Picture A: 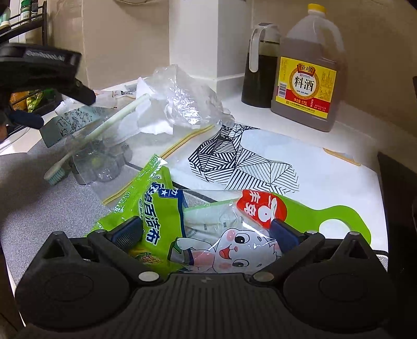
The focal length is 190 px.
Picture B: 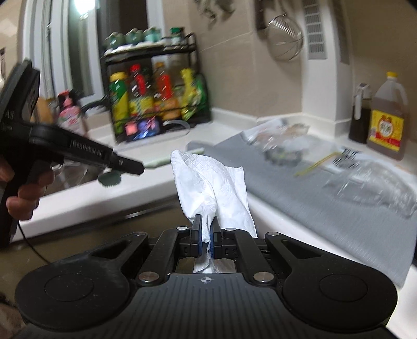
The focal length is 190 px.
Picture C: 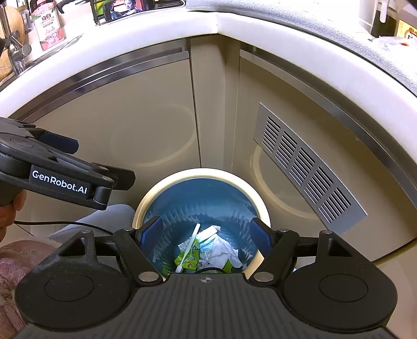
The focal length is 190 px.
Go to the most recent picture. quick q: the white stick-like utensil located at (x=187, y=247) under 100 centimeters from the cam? yes
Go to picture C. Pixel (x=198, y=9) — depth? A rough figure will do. approx. 26 centimeters
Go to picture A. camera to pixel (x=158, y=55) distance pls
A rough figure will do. approx. 40 centimeters
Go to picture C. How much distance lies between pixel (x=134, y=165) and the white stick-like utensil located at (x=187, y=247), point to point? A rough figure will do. approx. 31 centimeters
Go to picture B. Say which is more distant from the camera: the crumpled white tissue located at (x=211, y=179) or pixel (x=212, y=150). pixel (x=212, y=150)
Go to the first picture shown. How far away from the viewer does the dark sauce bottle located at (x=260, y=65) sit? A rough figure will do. approx. 34 centimeters
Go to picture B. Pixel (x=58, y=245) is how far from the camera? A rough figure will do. approx. 34 centimeters
